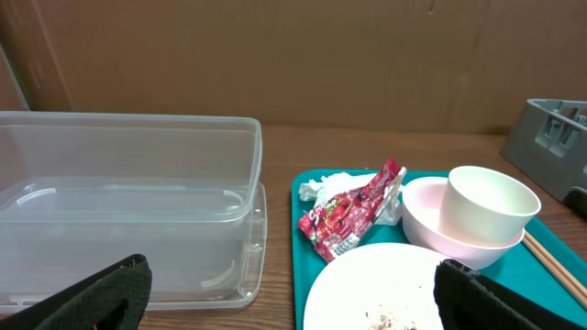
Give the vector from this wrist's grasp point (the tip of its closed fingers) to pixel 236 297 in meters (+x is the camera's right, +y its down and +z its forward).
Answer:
(-0.052, 0.086, 0.174)

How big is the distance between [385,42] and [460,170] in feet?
1.076

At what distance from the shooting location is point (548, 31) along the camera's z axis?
52.9 cm

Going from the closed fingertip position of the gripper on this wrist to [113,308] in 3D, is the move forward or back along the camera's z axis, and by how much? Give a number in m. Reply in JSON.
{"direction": "back", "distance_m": 0.019}

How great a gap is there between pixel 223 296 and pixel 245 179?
6.75 inches

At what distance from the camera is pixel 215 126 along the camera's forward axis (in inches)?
14.13

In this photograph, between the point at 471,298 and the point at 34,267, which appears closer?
the point at 471,298

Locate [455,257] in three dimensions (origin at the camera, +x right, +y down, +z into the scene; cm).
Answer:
(15.5, 8.8, 28.6)

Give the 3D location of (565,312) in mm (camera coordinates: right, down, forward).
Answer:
(247, 134, 270)

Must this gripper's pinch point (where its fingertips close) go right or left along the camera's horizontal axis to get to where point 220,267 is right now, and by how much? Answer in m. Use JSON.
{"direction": "left", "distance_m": 0.061}

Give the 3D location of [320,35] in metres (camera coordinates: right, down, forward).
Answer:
(0.046, -0.234, 0.531)

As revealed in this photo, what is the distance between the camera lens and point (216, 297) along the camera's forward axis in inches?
10.51

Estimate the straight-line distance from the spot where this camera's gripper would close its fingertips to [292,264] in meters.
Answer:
0.222

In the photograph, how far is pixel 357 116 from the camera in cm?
61.3

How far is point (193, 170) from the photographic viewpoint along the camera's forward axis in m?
0.398

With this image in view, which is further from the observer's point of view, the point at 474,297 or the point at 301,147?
the point at 301,147

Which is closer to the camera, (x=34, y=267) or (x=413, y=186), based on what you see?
(x=34, y=267)

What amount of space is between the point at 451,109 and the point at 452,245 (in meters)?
0.416

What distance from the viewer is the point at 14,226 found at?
20.5cm

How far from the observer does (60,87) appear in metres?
0.591

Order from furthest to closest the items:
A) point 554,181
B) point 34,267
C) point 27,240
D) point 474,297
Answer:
point 554,181, point 34,267, point 27,240, point 474,297

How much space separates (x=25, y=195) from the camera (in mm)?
369

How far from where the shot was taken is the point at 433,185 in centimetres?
36.6

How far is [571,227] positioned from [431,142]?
25.4 cm

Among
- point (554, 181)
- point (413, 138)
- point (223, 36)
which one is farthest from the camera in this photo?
point (413, 138)

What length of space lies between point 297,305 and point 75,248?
18.0 centimetres

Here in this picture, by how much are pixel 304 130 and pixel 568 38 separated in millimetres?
505
